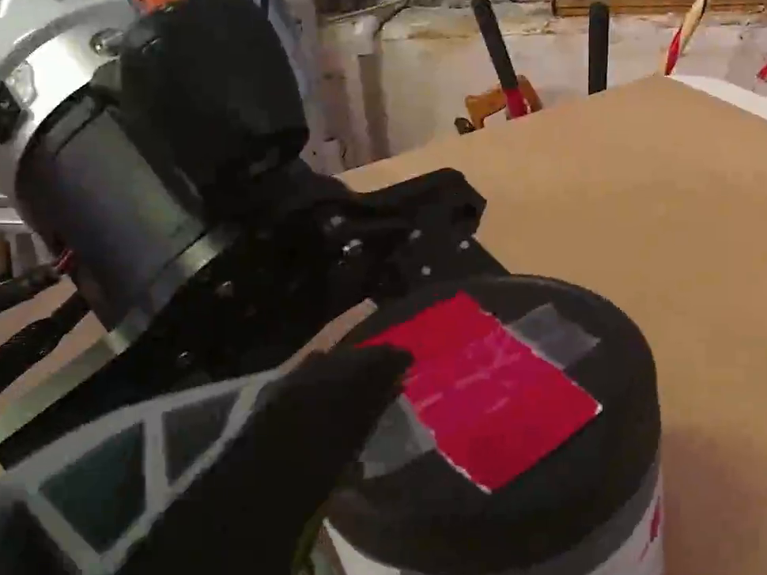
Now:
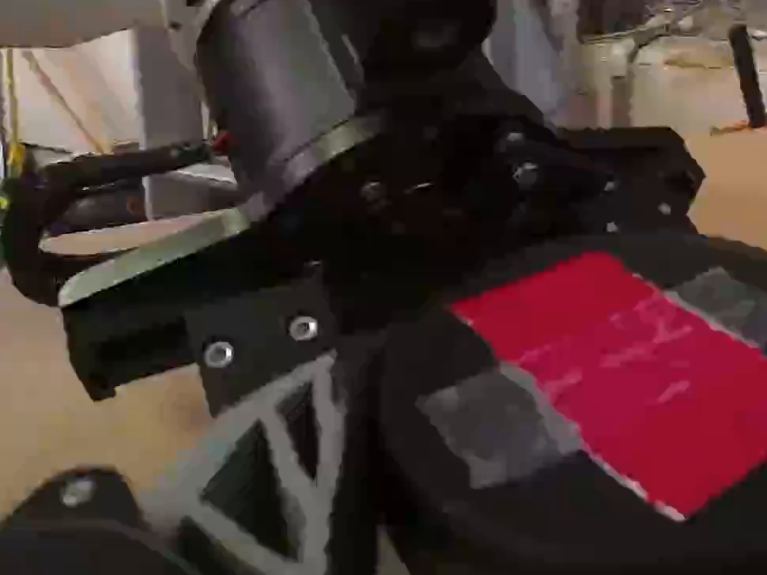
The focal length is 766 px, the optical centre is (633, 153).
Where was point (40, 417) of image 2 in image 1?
out of view
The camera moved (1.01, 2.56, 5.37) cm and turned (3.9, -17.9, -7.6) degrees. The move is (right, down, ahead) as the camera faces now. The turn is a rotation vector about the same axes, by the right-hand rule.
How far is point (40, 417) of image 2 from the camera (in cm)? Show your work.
Match in image 1: out of view, so can't triangulate
Depth by eye ≈ 20.5 cm
